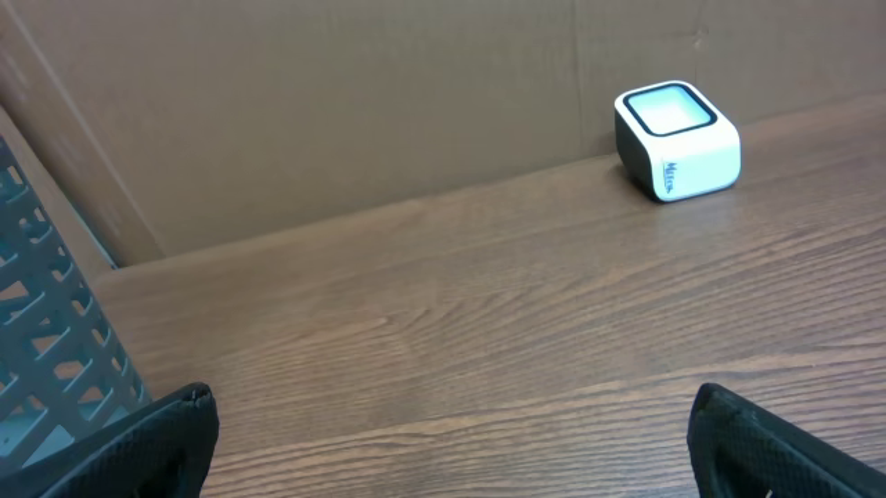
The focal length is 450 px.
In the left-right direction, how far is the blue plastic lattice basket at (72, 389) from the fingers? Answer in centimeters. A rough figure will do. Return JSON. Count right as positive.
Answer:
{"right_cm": -19}
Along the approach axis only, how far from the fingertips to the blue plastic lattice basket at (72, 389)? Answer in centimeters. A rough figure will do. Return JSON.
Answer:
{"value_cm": 10}
